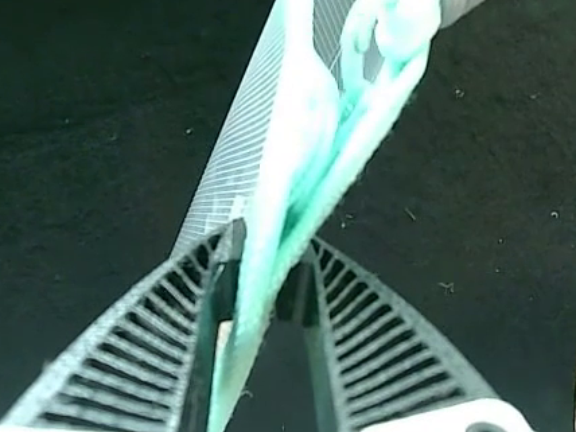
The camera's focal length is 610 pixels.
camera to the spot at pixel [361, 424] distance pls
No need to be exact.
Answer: 86 mm.
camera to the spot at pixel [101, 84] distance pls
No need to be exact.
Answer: 375 mm.
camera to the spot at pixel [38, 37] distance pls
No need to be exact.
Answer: 370 mm.
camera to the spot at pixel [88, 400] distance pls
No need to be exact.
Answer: 88 mm.
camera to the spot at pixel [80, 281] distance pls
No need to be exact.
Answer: 370 mm.
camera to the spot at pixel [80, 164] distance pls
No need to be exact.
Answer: 372 mm.
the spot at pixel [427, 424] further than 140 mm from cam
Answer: No.
